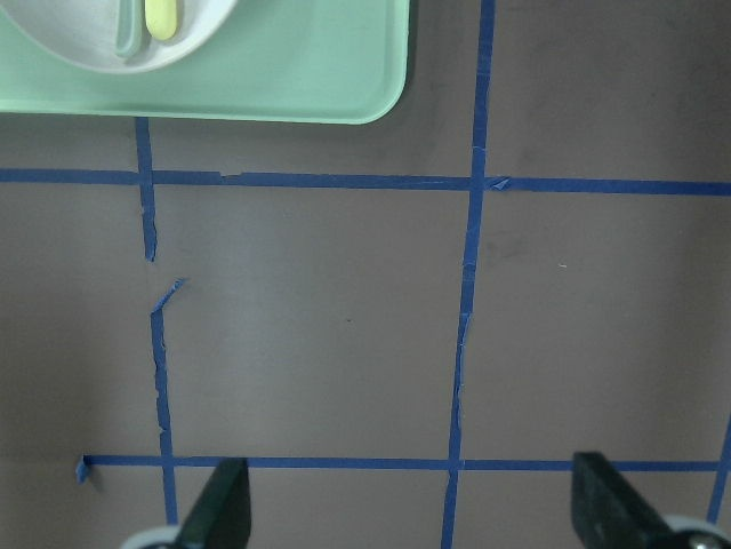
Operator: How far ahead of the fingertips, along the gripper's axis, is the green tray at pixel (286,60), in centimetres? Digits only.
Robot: 22.7
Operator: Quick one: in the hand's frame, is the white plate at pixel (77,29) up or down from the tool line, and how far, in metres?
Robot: up 0.205
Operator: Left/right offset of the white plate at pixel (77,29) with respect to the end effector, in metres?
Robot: left 0.213
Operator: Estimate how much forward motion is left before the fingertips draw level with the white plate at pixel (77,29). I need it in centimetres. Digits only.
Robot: 22.1
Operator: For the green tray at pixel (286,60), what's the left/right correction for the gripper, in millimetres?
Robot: left 71
